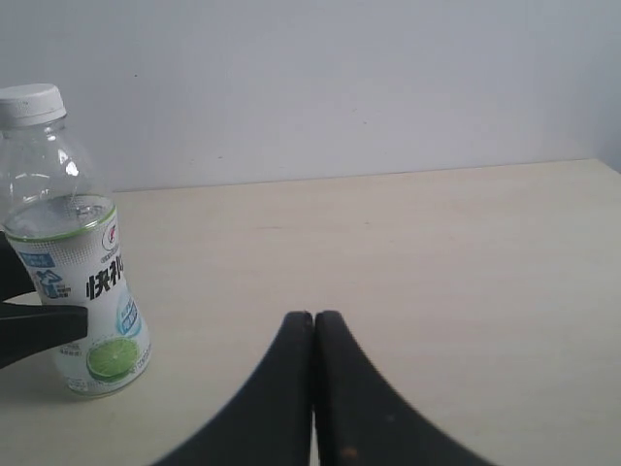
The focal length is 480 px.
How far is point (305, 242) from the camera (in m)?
0.565
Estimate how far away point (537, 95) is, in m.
0.683
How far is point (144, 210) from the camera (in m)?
0.660
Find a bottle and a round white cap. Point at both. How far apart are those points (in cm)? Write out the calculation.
Bottle: pixel (59, 220), depth: about 29.8 cm
Round white cap: pixel (33, 104), depth: about 26.9 cm
Difference across the image: about 6.5 cm
Depth difference = 29.8 - 26.9 = 2.9 cm
Total distance = sqrt(difference across the image^2 + depth difference^2) = sqrt(6.5^2 + 2.9^2) = 7.1 cm
